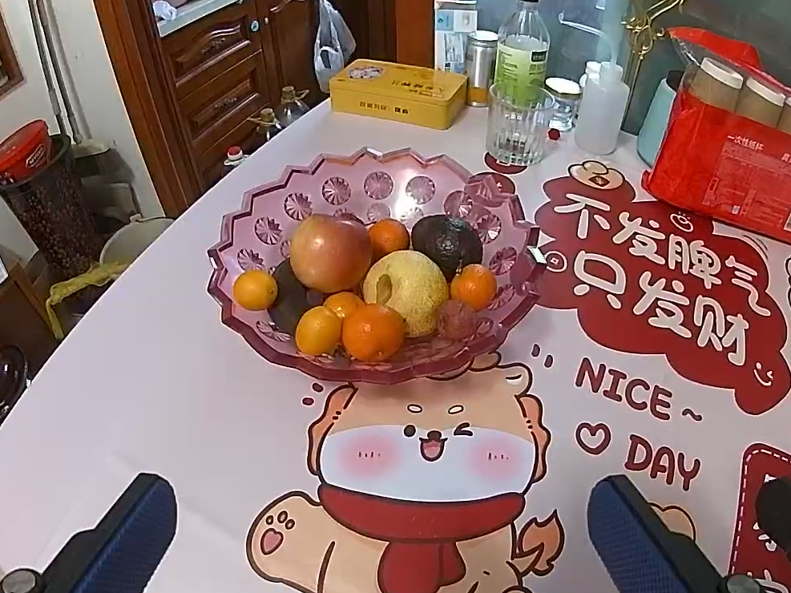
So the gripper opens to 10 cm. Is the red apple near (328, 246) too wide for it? no
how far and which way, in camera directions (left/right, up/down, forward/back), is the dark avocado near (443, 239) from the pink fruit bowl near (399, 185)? right by 3 cm / down by 7 cm / back by 8 cm
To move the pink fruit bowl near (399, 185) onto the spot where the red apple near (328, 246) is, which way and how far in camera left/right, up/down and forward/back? left by 6 cm / down by 8 cm / back by 11 cm
